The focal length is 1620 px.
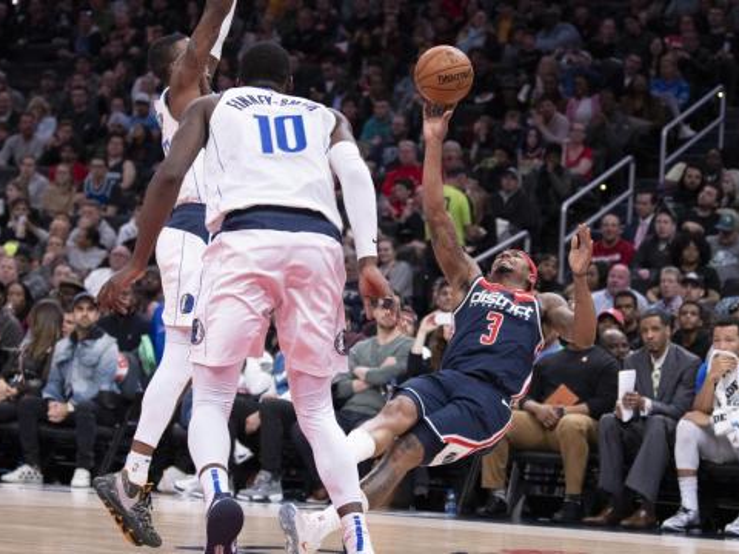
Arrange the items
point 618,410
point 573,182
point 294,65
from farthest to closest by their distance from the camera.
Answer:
point 294,65
point 573,182
point 618,410

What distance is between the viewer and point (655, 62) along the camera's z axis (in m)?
17.4

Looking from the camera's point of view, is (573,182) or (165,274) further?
(573,182)

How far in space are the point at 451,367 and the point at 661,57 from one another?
10350 mm

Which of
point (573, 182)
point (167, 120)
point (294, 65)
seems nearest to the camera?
point (167, 120)

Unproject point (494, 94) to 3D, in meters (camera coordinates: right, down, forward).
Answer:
(1.38, -2.00, 17.80)

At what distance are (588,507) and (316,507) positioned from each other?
1.89 meters

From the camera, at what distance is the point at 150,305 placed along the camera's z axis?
550 inches

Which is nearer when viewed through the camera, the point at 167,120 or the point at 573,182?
the point at 167,120

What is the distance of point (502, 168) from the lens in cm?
1630

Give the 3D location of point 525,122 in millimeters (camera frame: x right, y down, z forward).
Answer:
(1677, -1661, 17391)

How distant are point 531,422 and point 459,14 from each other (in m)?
9.36

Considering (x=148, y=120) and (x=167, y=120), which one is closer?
(x=167, y=120)

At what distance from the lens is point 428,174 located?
25.3 feet

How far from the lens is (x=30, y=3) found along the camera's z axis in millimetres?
23656

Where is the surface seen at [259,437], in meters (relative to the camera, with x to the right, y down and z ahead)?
(-0.84, 1.22, 12.33)

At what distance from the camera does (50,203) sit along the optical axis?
18469mm

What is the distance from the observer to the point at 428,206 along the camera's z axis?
25.9ft

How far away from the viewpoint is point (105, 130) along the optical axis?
20094mm

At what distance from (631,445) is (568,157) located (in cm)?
609

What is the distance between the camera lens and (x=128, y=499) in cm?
649

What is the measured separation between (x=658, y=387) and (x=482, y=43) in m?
8.17

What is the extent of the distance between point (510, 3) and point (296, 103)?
545 inches
